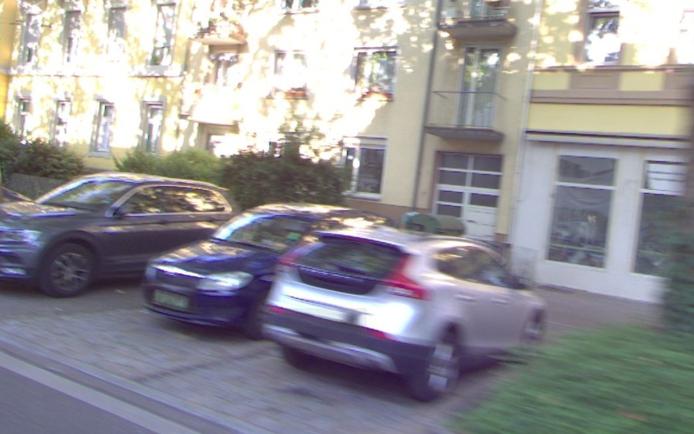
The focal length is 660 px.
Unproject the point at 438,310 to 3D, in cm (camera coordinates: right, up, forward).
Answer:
(82, -81, 586)

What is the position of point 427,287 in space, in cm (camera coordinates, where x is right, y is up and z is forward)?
(73, -60, 583)

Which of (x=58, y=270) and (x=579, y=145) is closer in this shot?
(x=58, y=270)

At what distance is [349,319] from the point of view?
5.65m

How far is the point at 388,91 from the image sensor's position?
20559 mm

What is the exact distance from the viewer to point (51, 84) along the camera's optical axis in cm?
3139

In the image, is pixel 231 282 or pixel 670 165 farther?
pixel 670 165

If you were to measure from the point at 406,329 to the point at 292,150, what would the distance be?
12.3 metres

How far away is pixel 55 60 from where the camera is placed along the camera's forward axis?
103ft

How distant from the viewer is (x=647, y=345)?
495 cm

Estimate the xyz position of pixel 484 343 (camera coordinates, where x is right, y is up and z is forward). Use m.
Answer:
(1.43, -1.25, 6.70)

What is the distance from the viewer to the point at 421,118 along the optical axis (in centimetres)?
1956

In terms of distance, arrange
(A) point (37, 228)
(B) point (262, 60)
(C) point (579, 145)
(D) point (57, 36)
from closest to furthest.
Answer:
(A) point (37, 228), (C) point (579, 145), (B) point (262, 60), (D) point (57, 36)

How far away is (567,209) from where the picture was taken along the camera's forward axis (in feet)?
54.6

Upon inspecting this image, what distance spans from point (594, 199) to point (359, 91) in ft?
28.1

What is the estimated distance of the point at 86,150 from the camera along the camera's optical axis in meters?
29.5

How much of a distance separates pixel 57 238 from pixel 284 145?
28.1 ft

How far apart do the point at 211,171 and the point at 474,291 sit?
1338cm

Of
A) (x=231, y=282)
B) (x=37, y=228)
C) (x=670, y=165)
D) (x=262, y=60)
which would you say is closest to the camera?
(x=231, y=282)

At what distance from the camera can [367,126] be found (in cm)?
2072

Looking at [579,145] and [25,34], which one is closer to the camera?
[579,145]

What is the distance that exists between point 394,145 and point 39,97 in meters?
19.6

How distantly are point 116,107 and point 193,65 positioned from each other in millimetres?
4698
